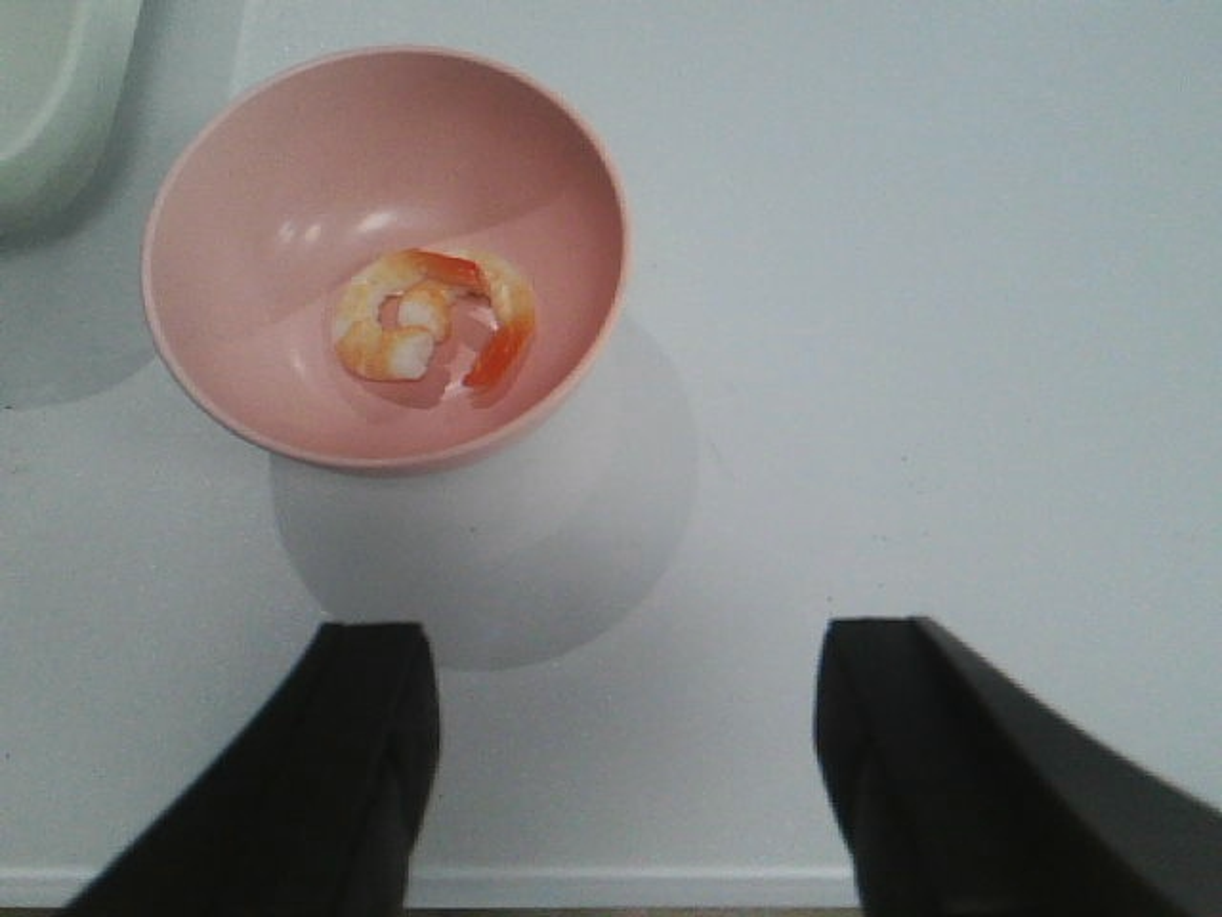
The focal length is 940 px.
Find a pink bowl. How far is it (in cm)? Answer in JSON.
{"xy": [363, 153], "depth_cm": 30.3}
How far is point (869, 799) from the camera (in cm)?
9.4
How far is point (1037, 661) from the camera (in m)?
0.288
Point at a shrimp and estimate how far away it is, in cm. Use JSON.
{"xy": [392, 316], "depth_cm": 30.5}
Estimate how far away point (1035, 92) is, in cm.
36.3
